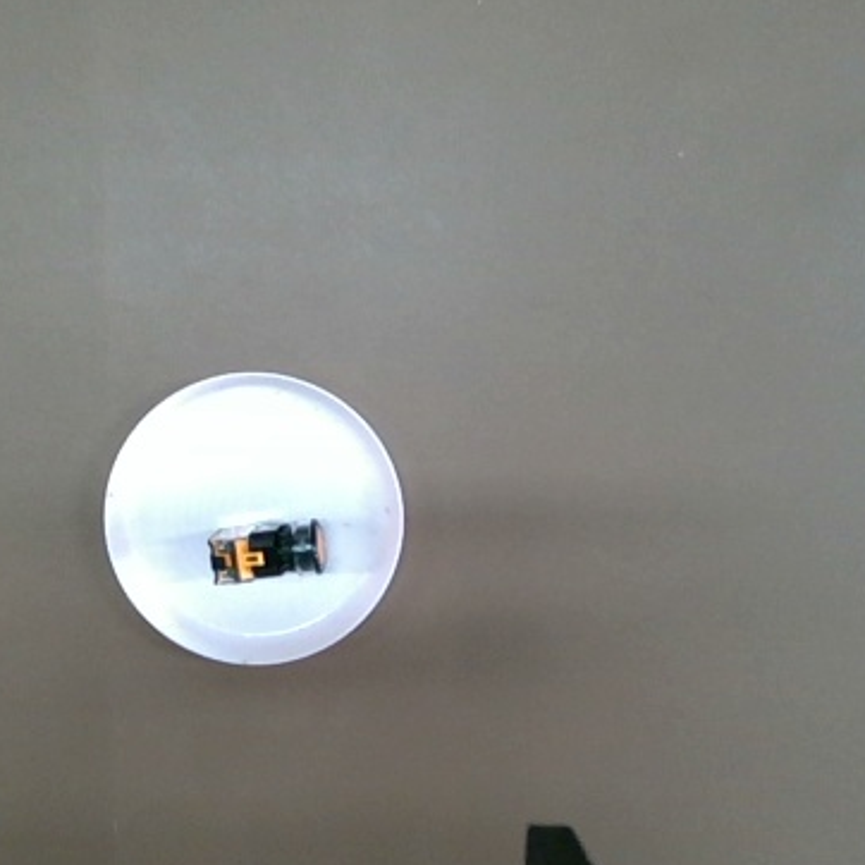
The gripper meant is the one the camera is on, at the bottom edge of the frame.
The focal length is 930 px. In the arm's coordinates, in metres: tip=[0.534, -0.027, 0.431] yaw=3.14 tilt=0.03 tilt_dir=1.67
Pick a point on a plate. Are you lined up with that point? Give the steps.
Plate: at (247, 448)
Where the gripper would land: (297, 503)
Offset right in the picture ≈ -0.031 m
Offset up in the picture ≈ 0.036 m
Picture right, in the arm's axes = (cos(yaw), sin(yaw)) = (cos(3.14), sin(3.14)) = (-1.000, 0.002)
Picture up, in the arm's axes = (-sin(yaw), cos(yaw)) = (-0.002, -1.000)
Move = offset right · picture right + offset up · picture up = -0.031 · (-1.000, 0.002) + 0.036 · (-0.002, -1.000) = (0.031, -0.036) m
New position = tip + move = (0.534, -0.027) + (0.031, -0.036) = (0.565, -0.063) m
Distance to move = √(0.031² + (-0.036)²) = 0.048 m
Lined up (within 0.02 m)? 0.048 ≥ 0.02, so no
